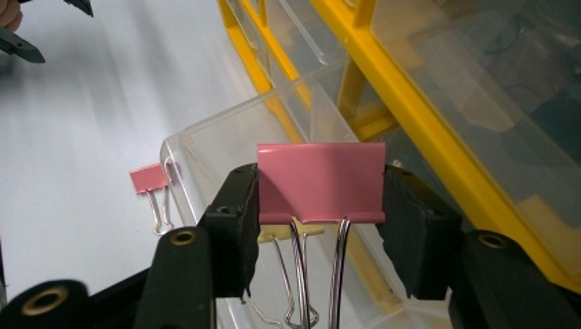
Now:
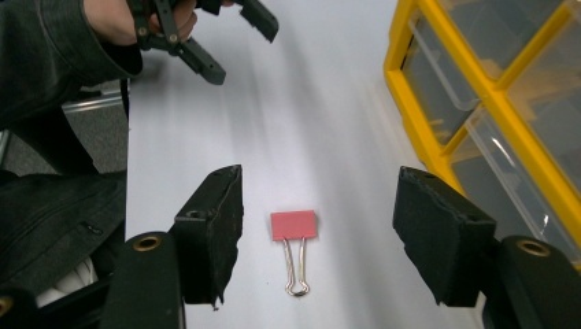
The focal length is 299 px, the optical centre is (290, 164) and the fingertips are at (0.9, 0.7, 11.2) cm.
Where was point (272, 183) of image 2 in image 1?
[135, 147]
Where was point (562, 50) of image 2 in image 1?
out of view
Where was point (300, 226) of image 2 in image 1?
[158, 177]
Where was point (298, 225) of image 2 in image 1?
[155, 177]
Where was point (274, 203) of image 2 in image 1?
[138, 163]
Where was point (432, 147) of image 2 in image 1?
[264, 86]
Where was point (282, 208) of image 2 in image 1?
[144, 166]
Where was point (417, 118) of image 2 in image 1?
[251, 64]
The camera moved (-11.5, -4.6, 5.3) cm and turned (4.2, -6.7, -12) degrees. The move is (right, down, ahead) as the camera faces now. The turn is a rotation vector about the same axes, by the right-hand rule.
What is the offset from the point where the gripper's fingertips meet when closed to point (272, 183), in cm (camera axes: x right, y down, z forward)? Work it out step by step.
Match in image 1: (135, 147)
Lens distortion: small
With the camera's turn undone = (135, 147) rotated by (-4.2, 6.7, 12) degrees = (182, 143)
Disparity in x = 182 - 272 = -90 px
Pixels from centre = 182 - 290 = -108 px
Depth = (focal length * move right - pixels from centre * move ahead) / disparity = (299 * (-11.5) - (-108) * 5.3) / (-90) = (-3438.5 - (-572.4)) / (-90) = -2866.1 / (-90) = 31.8 cm
Right of the camera = (x - centre x) * depth / focal length = (272 - 290) * 31.8 / 299 = -1.9 cm
Down from the camera = (y - centre y) * depth / focal length = (183 - 164) * 31.8 / 299 = 2.0 cm
Offset = (right, down, depth) - fingertips = (-1.9, 2.0, 31.8) - (0.9, 0.7, 11.2) = (-2.8, 1.3, 20.6) cm
Between the fingers? no
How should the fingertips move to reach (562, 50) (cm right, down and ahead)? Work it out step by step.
Match in image 1: out of view, so can't triangulate
Depth by eye ≈ 16.4 cm
Right of the camera = (x - centre x) * depth / focal length = (562 - 290) * 16.4 / 299 = 14.9 cm
Down from the camera = (y - centre y) * depth / focal length = (50 - 164) * 16.4 / 299 = -6.3 cm
Offset = (right, down, depth) - fingertips = (14.9, -6.3, 16.4) - (0.9, 0.7, 11.2) = (14.0, -7.0, 5.2) cm
Between the fingers? no
